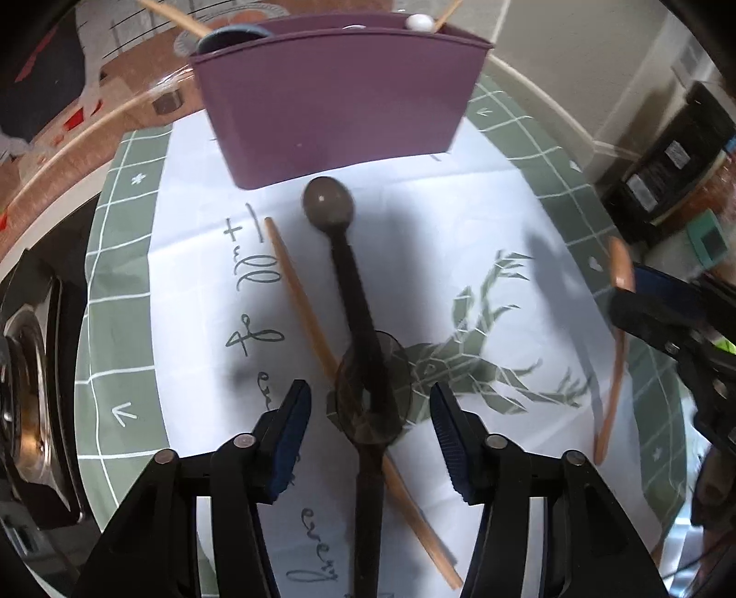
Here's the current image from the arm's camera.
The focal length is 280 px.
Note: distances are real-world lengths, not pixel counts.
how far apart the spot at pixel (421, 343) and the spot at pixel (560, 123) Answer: About 0.277m.
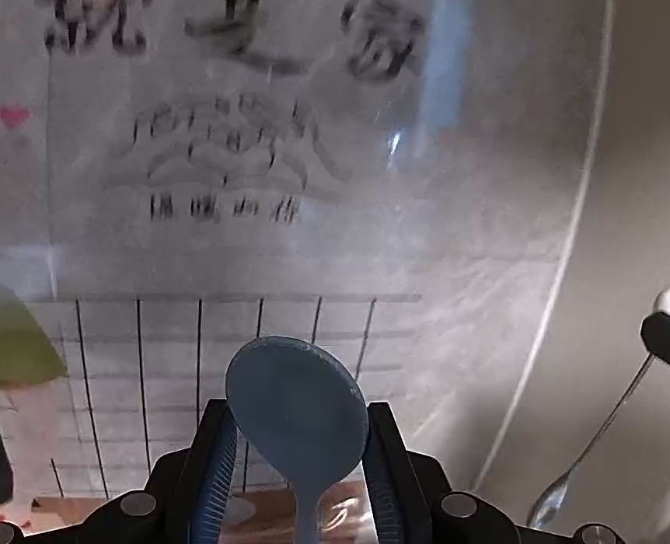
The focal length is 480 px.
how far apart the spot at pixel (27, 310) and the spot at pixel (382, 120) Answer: About 0.258m.
